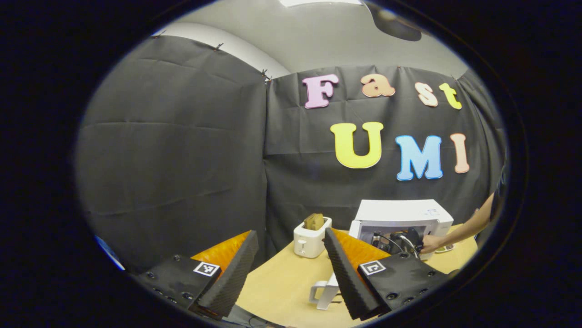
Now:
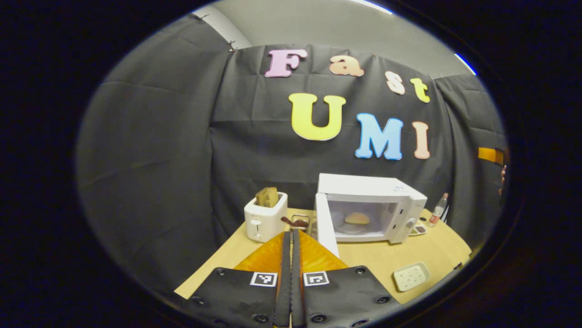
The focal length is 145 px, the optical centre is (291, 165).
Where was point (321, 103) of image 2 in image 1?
[360, 131]
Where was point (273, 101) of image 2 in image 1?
[316, 132]
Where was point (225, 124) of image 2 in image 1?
[276, 156]
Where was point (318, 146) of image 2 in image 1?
[362, 173]
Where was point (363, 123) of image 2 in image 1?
[402, 146]
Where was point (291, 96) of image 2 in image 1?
[332, 127]
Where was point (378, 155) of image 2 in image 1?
[419, 176]
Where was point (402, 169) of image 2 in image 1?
[443, 187]
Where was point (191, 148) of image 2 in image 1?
[248, 178]
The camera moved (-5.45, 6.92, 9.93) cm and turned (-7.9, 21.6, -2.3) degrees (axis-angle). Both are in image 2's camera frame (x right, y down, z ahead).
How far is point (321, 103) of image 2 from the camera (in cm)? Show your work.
In image 1: (360, 131)
Lens distortion: too large to triangulate
Estimated depth ~ 82.4 cm
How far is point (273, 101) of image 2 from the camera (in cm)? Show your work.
In image 1: (316, 132)
Lens distortion: too large to triangulate
Estimated depth ~ 81.2 cm
